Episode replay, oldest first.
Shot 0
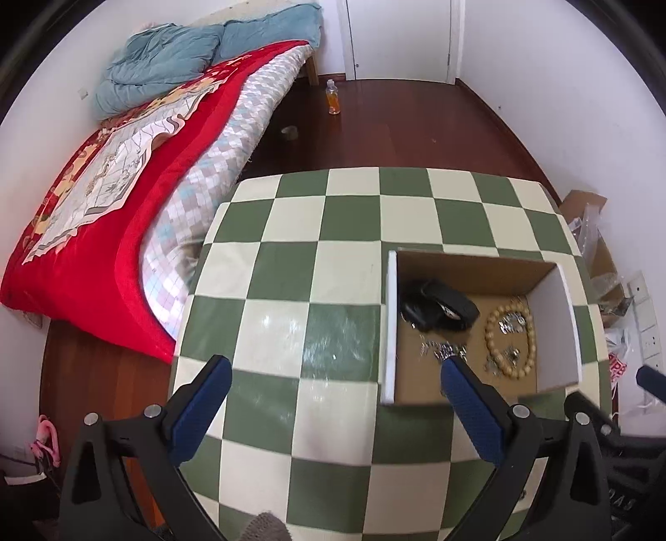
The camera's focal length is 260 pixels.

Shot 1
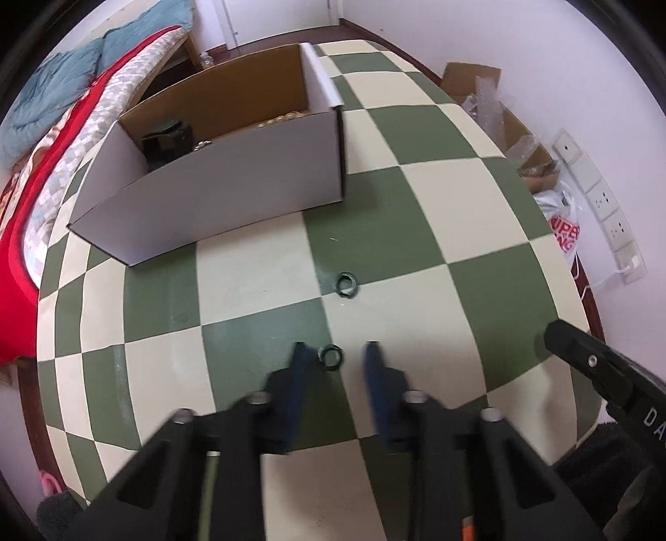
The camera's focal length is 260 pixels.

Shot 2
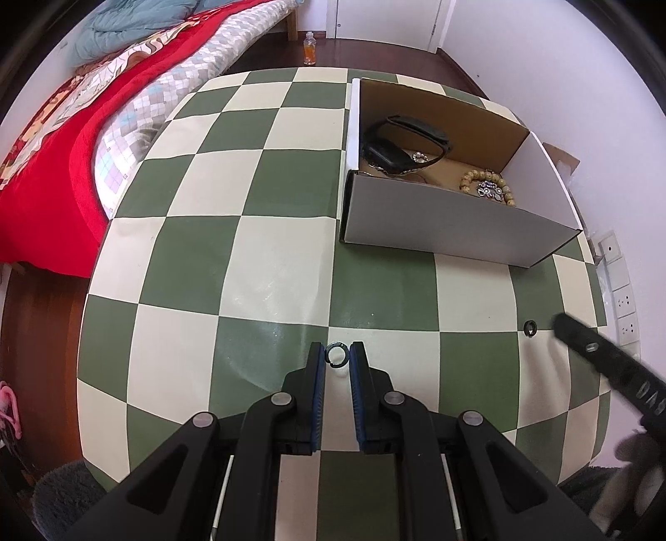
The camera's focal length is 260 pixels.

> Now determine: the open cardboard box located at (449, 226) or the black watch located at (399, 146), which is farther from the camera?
black watch
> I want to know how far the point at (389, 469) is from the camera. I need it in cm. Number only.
13
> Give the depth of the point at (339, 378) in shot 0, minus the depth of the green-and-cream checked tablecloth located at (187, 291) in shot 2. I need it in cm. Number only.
7
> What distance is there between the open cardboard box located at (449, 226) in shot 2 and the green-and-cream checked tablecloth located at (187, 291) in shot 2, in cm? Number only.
19
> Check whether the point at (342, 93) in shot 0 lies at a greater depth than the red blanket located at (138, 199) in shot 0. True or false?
True
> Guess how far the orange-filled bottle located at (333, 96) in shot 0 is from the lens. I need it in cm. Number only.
121
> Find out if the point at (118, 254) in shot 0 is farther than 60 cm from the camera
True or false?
False
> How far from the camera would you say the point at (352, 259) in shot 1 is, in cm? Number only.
15
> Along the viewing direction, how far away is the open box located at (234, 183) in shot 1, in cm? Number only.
12
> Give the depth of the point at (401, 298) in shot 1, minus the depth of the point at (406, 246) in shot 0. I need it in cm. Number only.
-15
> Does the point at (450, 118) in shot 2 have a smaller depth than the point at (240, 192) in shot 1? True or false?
False
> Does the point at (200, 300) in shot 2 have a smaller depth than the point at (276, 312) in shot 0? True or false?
True
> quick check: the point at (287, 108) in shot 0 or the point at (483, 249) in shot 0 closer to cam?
point at (483, 249) in shot 0
